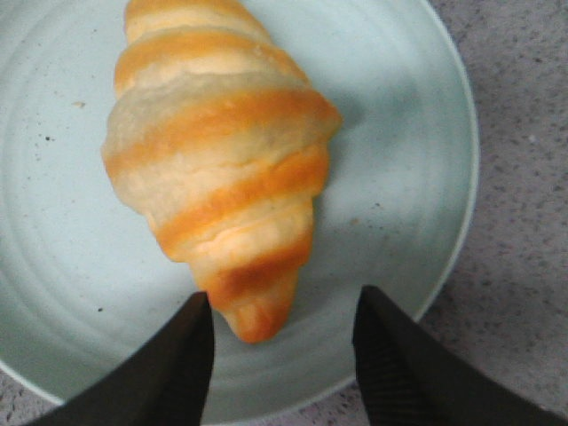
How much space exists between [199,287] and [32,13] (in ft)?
0.463

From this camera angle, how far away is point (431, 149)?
178mm

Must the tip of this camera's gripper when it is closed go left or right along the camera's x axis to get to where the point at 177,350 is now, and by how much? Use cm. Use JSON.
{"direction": "left", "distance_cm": 2.2}

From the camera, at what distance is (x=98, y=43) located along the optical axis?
0.197 m

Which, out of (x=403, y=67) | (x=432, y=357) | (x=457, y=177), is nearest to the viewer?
(x=432, y=357)

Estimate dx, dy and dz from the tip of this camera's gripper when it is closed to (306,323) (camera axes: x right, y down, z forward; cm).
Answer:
(0.7, 1.4, 4.9)

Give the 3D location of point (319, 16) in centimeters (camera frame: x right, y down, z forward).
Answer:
(1.5, -8.7, 20.2)

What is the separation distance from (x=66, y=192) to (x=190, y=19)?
0.283 feet

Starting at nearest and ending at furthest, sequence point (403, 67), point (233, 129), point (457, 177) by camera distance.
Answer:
point (233, 129), point (457, 177), point (403, 67)

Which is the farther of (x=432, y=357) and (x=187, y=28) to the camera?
(x=187, y=28)

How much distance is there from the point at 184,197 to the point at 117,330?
60 mm

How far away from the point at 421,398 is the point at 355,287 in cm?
10.3

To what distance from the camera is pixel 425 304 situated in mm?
148

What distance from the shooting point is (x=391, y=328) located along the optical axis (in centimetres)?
9.0

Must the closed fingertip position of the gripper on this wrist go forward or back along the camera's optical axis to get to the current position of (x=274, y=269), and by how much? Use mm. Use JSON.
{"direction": "forward", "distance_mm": 32}

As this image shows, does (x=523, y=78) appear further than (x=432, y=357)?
Yes

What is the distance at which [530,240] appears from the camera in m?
0.187

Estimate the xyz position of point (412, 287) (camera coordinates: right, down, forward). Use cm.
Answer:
(4.5, 3.0, 15.6)

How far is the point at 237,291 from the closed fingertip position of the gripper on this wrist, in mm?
34

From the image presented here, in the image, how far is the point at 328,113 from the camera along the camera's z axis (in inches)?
6.46

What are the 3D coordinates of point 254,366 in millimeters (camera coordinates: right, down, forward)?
(-12, 58, 157)

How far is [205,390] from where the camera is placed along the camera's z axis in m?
0.102

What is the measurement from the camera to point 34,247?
172 mm

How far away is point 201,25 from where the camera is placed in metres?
0.161

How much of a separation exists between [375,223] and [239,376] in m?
0.080

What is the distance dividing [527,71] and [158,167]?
176 millimetres

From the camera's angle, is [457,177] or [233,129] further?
[457,177]
